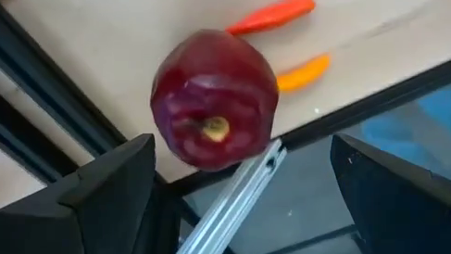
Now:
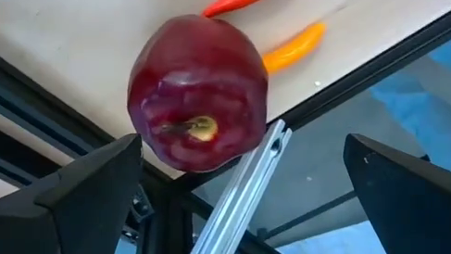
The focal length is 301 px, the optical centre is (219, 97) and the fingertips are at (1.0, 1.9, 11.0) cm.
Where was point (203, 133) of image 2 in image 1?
[215, 133]
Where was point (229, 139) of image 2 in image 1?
[237, 142]
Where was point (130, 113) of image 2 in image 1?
[152, 108]
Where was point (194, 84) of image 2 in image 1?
[216, 88]
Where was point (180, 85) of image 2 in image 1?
[204, 87]
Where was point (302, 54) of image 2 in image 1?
[308, 80]
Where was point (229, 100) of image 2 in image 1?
[244, 106]
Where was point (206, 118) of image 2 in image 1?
[221, 119]
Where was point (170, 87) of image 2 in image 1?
[195, 88]
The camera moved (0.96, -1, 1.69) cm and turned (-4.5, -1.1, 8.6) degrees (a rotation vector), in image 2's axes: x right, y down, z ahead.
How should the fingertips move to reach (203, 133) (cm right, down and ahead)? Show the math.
In image 1: (215, 133)
Lens distortion: small
With the camera's turn undone = (215, 133) rotated by (4.5, 1.1, -8.6) degrees = (224, 109)
Disparity in y = 109 - 133 = -24 px
Pixels from centre = 109 - 97 = 12 px
Depth = (focal length × move down - pixels from centre × move ahead) / disparity = (301 × (-1) - 12 × 1.69) / (-24) = (-301 - 20.28) / (-24) = -321.28 / (-24) = 13.4 cm
Right of the camera = (x - centre x) × depth / focal length = (203 - 219) × 13.4 / 301 = -0.7 cm
Down from the camera = (y - centre y) × depth / focal length = (133 - 97) × 13.4 / 301 = 1.6 cm
Offset = (right, down, depth) - fingertips = (-0.7, 1.6, 13.4) - (1.0, 1.9, 11.0) = (-1.7, -0.3, 2.4) cm
Between the fingers? no
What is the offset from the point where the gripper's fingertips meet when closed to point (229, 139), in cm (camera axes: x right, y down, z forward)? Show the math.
In image 1: (237, 142)
Lens distortion: small
With the camera's turn undone = (237, 142) rotated by (4.5, 1.1, -8.6) degrees = (247, 115)
Disparity in y = 115 - 139 = -24 px
Pixels from centre = 115 - 97 = 18 px
Depth = (focal length × move down - pixels from centre × move ahead) / disparity = (301 × (-1) - 18 × 1.69) / (-24) = (-301 - 30.42) / (-24) = -331.42 / (-24) = 13.8 cm
Right of the camera = (x - centre x) × depth / focal length = (229 - 219) × 13.8 / 301 = 0.5 cm
Down from the camera = (y - centre y) × depth / focal length = (139 - 97) × 13.8 / 301 = 1.9 cm
Offset = (right, down, depth) - fingertips = (0.5, 1.9, 13.8) - (1.0, 1.9, 11.0) = (-0.5, 0.0, 2.8) cm
Between the fingers? no
